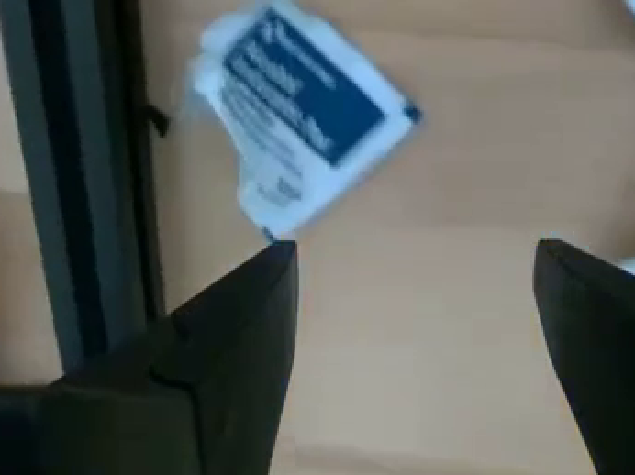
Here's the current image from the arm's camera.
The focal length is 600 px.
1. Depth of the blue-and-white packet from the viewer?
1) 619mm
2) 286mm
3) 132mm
3
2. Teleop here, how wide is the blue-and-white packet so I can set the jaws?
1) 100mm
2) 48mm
2
